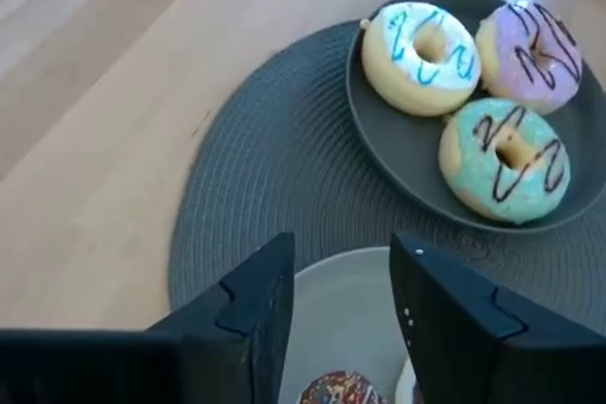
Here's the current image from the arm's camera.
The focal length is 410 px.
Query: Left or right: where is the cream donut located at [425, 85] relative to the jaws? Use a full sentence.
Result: To grasp the cream donut located at [425, 85], the jaws have to slide right.
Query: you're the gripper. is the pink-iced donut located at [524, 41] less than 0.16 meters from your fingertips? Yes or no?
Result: no
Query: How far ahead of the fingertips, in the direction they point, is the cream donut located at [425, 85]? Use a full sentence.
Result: The forward distance from the fingertips along the gripper's pointing direction to the cream donut located at [425, 85] is 0.167 meters.
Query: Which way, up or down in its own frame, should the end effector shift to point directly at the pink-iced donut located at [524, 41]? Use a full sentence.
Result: To aim directly at the pink-iced donut located at [524, 41], the end effector must shift, in its own frame, up.
